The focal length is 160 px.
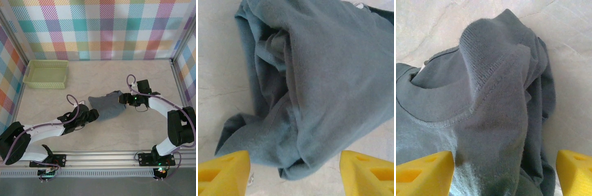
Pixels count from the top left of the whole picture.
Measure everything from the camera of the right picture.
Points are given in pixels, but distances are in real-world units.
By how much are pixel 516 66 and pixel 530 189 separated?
0.234 ft

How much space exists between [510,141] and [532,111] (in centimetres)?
4.5

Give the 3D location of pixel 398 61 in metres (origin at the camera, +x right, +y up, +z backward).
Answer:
(-0.198, 0.076, -0.341)

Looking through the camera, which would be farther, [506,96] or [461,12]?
[461,12]

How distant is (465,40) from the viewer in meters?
0.09

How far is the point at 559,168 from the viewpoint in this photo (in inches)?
3.42

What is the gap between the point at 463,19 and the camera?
0.717 ft

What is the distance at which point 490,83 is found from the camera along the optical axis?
0.271ft

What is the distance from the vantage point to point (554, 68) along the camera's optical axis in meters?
0.14

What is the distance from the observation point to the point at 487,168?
0.263ft

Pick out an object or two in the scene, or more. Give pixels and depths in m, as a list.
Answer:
- t-shirt (487, 114): 0.084 m

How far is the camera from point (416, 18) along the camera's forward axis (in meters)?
0.30

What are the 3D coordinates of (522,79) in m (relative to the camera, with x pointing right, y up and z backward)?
(0.016, 0.010, -0.088)

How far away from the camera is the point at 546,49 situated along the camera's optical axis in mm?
147

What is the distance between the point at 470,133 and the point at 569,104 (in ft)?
0.31

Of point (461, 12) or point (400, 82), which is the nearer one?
point (400, 82)

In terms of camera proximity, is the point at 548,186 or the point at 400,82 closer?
the point at 548,186

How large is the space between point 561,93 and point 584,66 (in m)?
0.03
